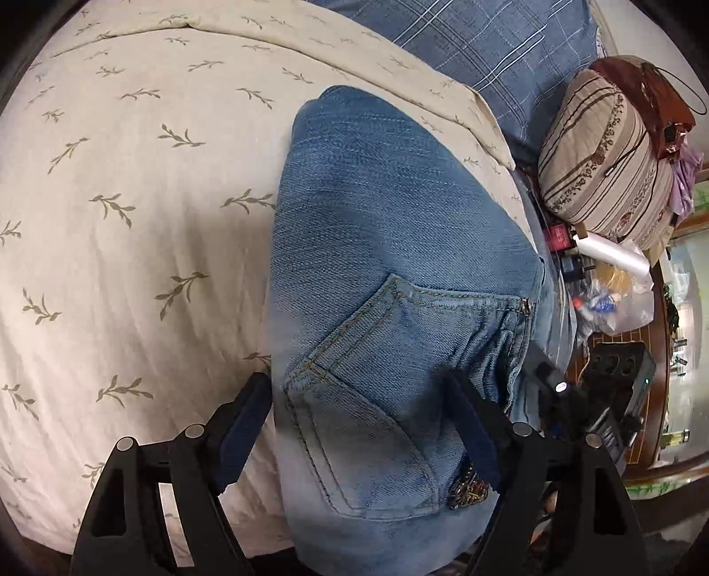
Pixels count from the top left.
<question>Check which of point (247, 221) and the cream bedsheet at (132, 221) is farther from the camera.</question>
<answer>Point (247, 221).</answer>
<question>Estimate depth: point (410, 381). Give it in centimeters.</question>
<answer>10.5cm.</answer>
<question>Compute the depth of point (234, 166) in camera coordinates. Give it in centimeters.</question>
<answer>10.1cm.</answer>
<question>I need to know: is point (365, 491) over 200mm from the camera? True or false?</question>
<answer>False.</answer>
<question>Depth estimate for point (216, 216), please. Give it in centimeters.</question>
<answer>9.4cm.</answer>
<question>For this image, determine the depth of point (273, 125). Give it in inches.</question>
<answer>4.5in.</answer>
